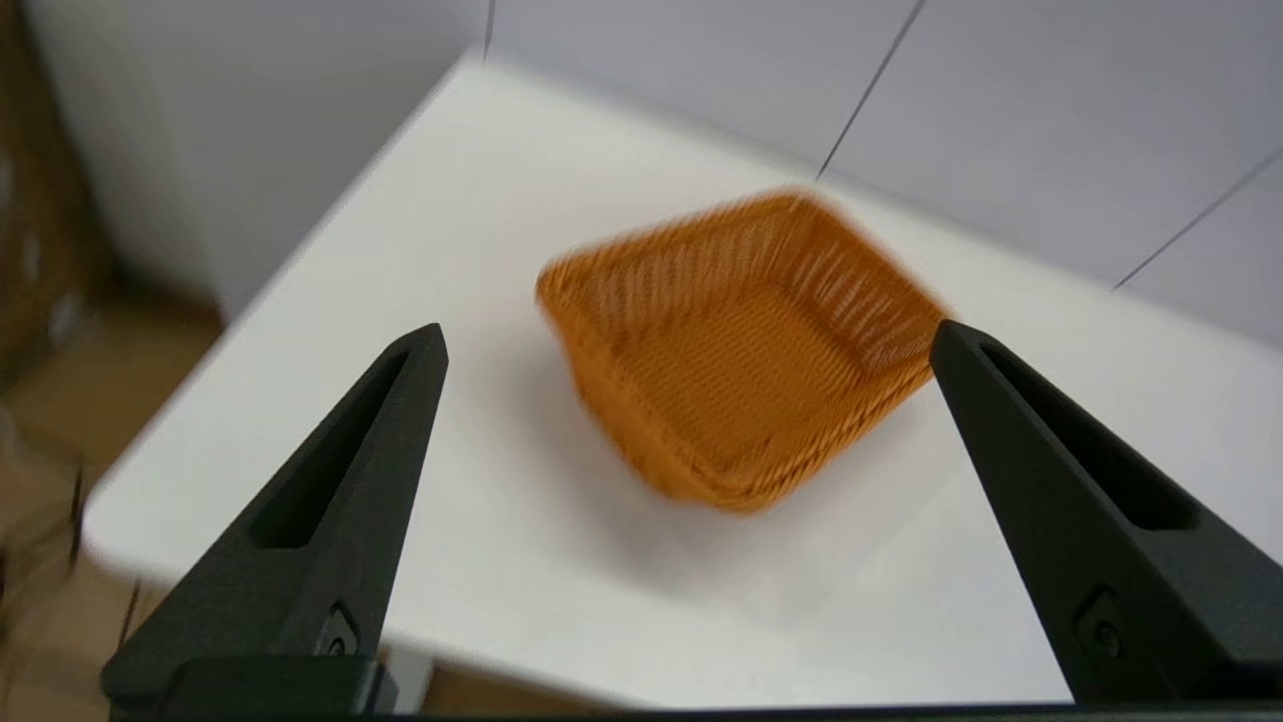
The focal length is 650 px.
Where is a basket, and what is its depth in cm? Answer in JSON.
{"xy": [742, 345], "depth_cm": 52.8}
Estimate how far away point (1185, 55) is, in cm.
60.1
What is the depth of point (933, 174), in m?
0.734
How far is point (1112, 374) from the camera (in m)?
0.681
